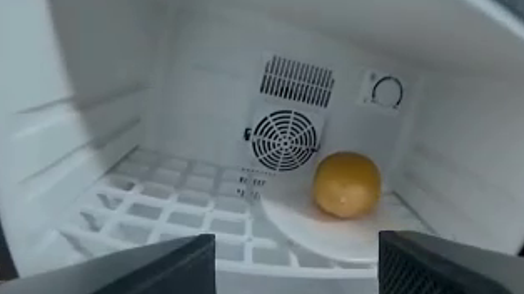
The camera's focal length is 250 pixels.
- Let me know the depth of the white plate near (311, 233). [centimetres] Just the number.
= 20.8
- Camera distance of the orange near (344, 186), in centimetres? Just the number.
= 22.4
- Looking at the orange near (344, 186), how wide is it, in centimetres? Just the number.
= 6.4
